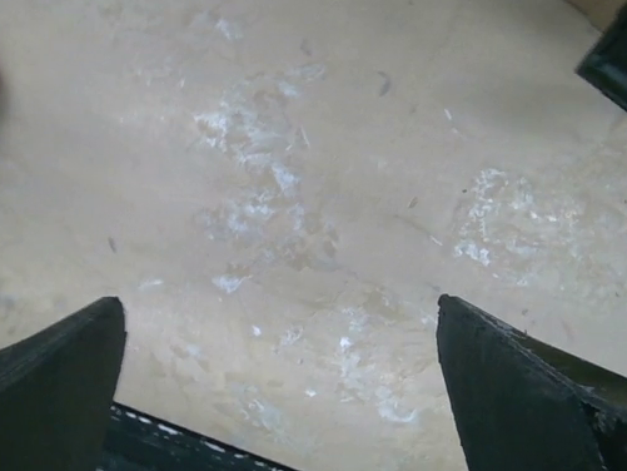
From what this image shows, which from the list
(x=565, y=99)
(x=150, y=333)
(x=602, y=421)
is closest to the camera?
(x=602, y=421)

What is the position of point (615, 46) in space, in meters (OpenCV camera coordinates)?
(0.154, -0.097, 0.286)

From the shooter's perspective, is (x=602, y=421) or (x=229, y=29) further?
(x=229, y=29)

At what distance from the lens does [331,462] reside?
1.530 feet

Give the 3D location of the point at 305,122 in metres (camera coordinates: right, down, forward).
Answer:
(-0.007, -0.093, 0.447)

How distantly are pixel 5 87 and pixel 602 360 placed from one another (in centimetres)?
55.7

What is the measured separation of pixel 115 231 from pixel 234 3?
22.0cm

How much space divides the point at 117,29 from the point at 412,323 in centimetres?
35.3

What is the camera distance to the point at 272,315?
18.21 inches

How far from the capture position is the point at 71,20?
1.523 feet

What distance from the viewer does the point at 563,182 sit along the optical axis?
1.401 feet

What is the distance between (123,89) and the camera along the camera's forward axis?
46.3 cm

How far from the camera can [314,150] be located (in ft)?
1.469

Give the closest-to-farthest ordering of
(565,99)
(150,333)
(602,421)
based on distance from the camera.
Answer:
(602,421), (565,99), (150,333)

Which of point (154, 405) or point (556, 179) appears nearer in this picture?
point (556, 179)

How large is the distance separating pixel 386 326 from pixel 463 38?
23.5 cm

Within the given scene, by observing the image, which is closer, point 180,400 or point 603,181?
point 603,181

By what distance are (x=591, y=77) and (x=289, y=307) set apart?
27.9cm

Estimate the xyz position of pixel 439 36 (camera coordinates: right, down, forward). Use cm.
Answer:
(9.8, -15.4, 42.9)

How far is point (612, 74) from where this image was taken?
277 millimetres

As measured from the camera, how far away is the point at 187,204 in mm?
464

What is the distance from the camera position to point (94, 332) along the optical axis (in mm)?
120

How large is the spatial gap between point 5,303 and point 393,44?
417 mm
